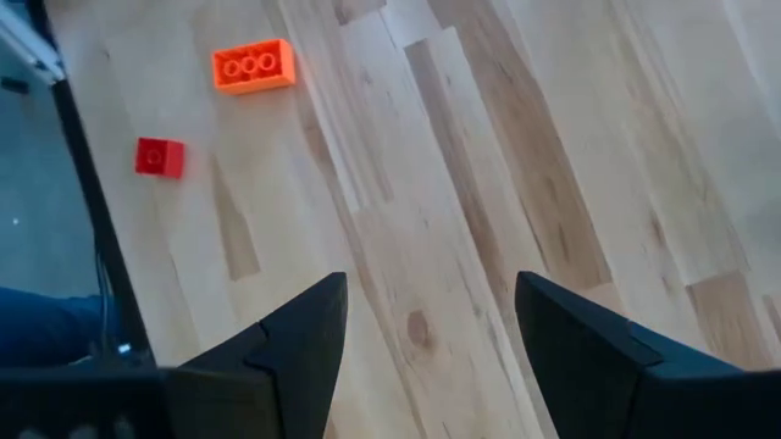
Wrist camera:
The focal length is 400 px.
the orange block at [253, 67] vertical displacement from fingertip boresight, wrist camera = up 6.0cm
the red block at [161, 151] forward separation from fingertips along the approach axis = 24.6cm
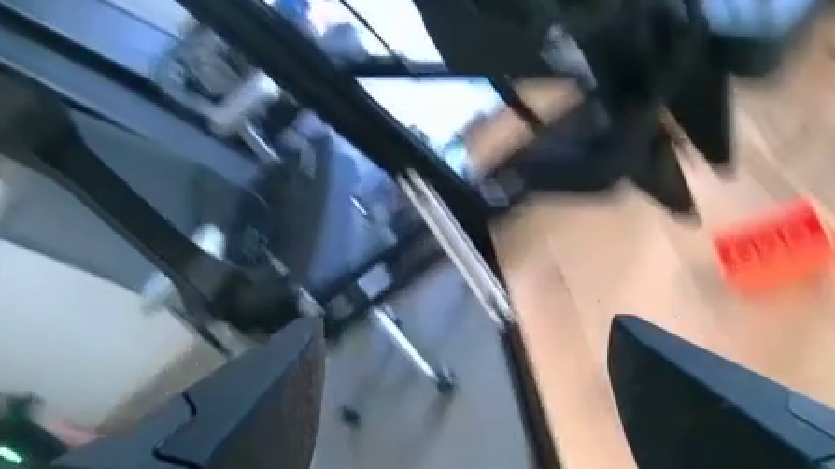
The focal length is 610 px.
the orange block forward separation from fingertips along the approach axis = 25.6cm
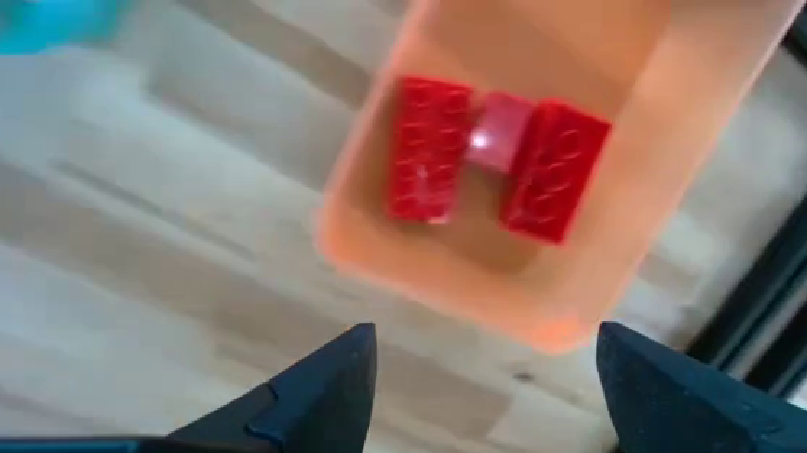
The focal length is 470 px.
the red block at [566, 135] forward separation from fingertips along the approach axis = 12.1cm
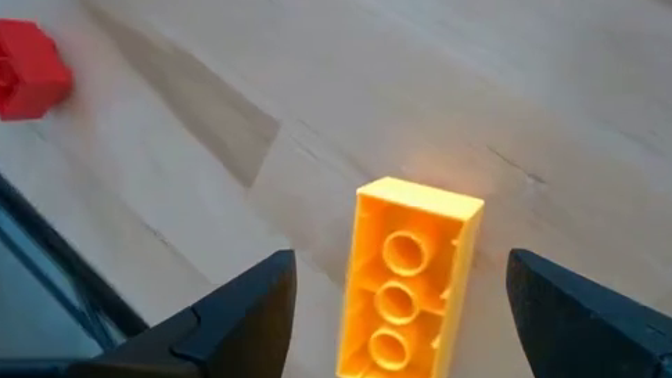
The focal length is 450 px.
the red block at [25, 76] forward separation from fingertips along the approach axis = 9.7cm
